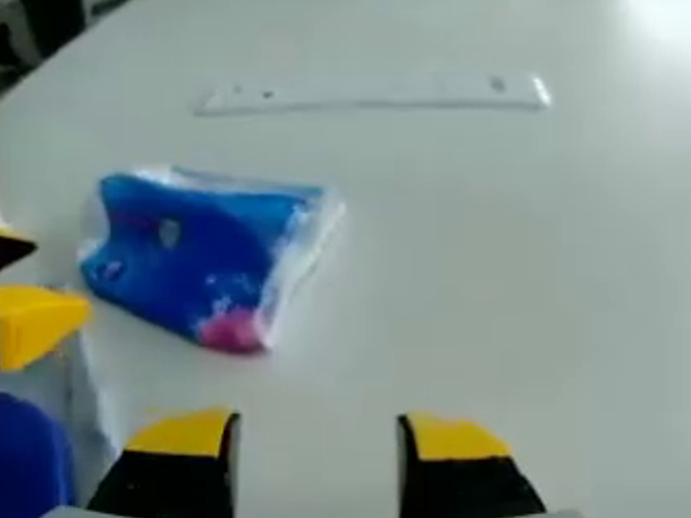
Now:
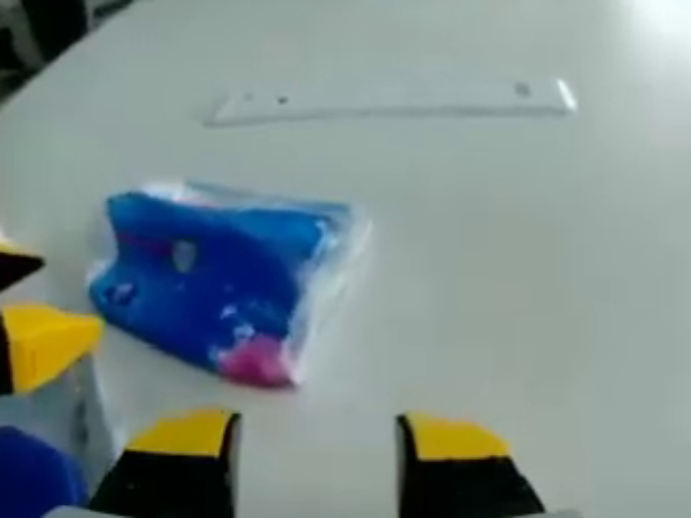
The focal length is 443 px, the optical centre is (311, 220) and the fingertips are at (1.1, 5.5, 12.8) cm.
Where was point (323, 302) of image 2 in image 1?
[295, 274]
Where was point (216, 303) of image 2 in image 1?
[197, 277]
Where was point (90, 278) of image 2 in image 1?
[82, 256]
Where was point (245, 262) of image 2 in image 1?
[225, 239]
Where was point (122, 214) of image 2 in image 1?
[113, 193]
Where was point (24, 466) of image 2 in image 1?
[14, 431]
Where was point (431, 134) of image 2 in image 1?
[409, 126]
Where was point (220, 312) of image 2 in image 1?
[201, 284]
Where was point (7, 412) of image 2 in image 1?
out of view
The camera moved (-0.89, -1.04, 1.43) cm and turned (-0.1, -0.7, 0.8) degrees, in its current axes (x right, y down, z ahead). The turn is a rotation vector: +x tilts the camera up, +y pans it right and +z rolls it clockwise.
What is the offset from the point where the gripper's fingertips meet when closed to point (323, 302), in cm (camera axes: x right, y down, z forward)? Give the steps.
Same point in image 1: (295, 274)
Lens distortion: small
Corrected for the turn = (295, 274) rotated by (0.1, 0.7, -0.8) degrees = (301, 273)
Shift in y = 273 - 302 = -29 px
Pixels from centre = 273 - 220 = 53 px
Depth = (focal length * move down - pixels from centre * move ahead) / shift = (443 * (-1.04) - 53 * 1.43) / (-29) = (-460.72 - 75.79) / (-29) = -536.51 / (-29) = 18.5 cm
Right of the camera = (x - centre x) * depth / focal length = (323 - 311) * 18.5 / 443 = 0.5 cm
Down from the camera = (y - centre y) * depth / focal length = (302 - 220) * 18.5 / 443 = 3.4 cm
From the fingertips = (right, down, depth) - fingertips = (0.5, 3.4, 18.5) - (1.1, 5.5, 12.8) = (-0.6, -2.1, 5.7) cm
Between the fingers? no
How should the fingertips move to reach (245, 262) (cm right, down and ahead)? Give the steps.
Same point in image 1: (225, 239)
Lens distortion: small
Corrected for the turn = (225, 239) rotated by (0.1, 0.7, -0.8) degrees = (231, 239)
Shift in y = 239 - 262 = -23 px
Pixels from centre = 239 - 220 = 19 px
Depth = (focal length * move down - pixels from centre * move ahead) / shift = (443 * (-1.04) - 19 * 1.43) / (-23) = (-460.72 - 27.17) / (-23) = -487.89 / (-23) = 21.2 cm
Right of the camera = (x - centre x) * depth / focal length = (245 - 311) * 21.2 / 443 = -3.2 cm
Down from the camera = (y - centre y) * depth / focal length = (262 - 220) * 21.2 / 443 = 2.0 cm
From the fingertips = (right, down, depth) - fingertips = (-3.2, 2.0, 21.2) - (1.1, 5.5, 12.8) = (-4.3, -3.5, 8.4) cm
Between the fingers? no
